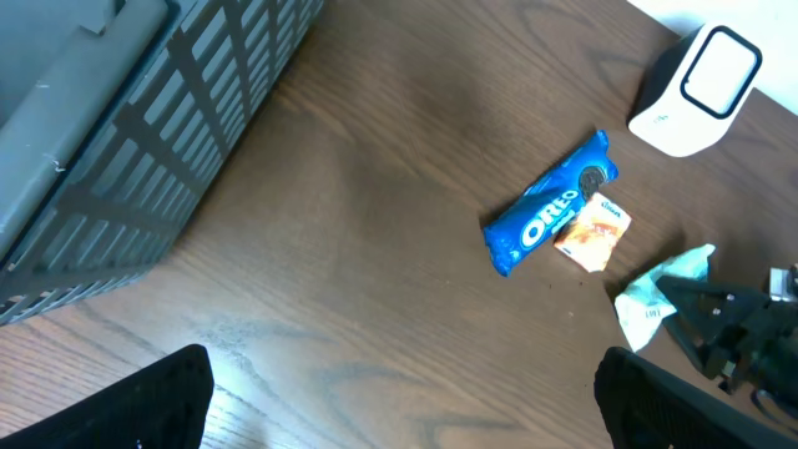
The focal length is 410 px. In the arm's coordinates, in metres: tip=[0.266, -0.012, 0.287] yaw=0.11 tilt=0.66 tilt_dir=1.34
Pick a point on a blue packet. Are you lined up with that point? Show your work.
Blue packet: at (552, 200)
Where the gripper would land if lowered vertically: (320, 309)
Error right in the image ≈ 0.226 m
Error up in the image ≈ 0.109 m
Image right, in the arm's axes = (cos(yaw), sin(yaw)) = (cos(0.11), sin(0.11)) = (0.994, 0.110)
Image up, in the arm's axes = (-sin(yaw), cos(yaw)) = (-0.110, 0.994)
Move = error right × image right + error up × image up = 0.226 × (0.994, 0.110) + 0.109 × (-0.110, 0.994) = (0.213, 0.133) m
Target = tip + move = (0.266, -0.012) + (0.213, 0.133) = (0.479, 0.121) m
Distance to move = √(0.213² + 0.133²) = 0.251 m
Lined up (within 0.02 m)? 0.251 ≥ 0.02, so no
